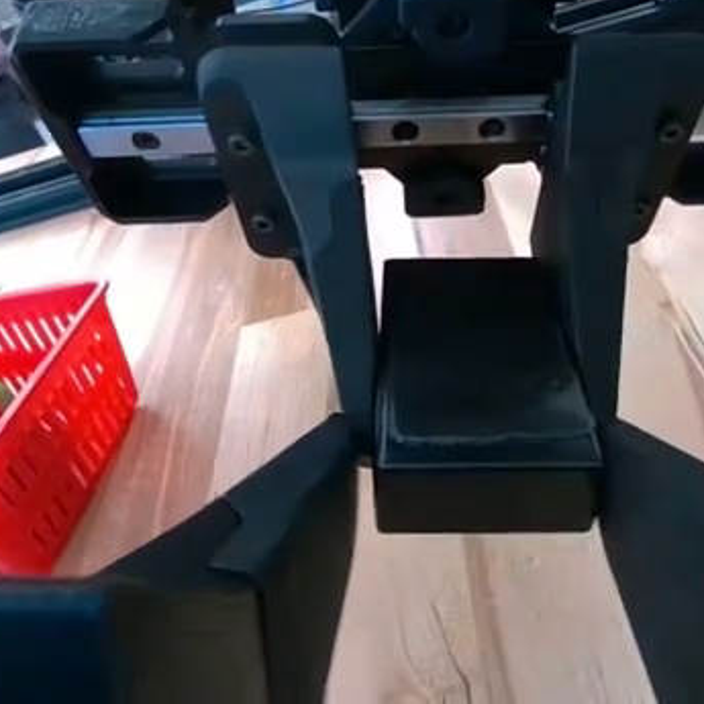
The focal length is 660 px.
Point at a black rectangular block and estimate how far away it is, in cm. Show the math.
Pixel: (484, 396)
Endpoints: (376, 394), (584, 394)
Size in pixels = 584 − 376 = 208 px
True size ≈ 3.4 cm
Depth = focal length × true size / size in pixels = 660 × 3.4 / 208 = 10.8 cm
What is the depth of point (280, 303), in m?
0.322
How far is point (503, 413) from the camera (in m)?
0.104
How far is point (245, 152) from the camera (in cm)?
13.7
